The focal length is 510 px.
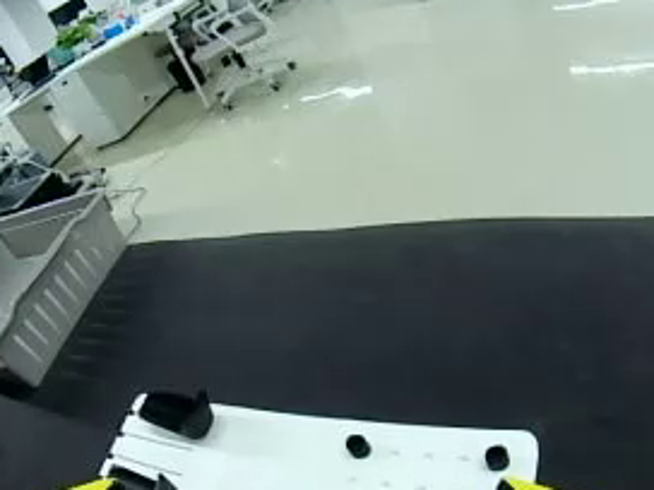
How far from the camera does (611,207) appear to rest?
1.39 metres

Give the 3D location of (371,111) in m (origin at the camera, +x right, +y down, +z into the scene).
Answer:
(0.215, -0.658, 2.438)

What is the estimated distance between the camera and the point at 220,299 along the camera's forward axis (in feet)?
1.44

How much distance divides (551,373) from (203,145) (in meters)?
2.90

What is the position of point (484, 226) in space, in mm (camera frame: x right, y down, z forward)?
(121, -16, 381)

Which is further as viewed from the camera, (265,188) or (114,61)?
(114,61)

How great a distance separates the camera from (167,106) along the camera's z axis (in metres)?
3.94

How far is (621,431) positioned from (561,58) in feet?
8.03

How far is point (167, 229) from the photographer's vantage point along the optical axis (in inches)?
91.85

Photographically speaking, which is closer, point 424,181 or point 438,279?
point 438,279

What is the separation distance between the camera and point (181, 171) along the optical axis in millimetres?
2783

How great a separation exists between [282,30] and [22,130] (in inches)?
97.45

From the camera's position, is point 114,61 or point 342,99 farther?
point 114,61

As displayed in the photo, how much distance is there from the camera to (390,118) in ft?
7.55

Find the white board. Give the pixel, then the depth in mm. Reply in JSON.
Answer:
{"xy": [393, 483], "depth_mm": 252}

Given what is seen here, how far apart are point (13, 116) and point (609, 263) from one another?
4612mm

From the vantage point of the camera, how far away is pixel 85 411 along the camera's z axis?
396mm

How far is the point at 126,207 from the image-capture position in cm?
274.4

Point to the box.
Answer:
(22, 287)
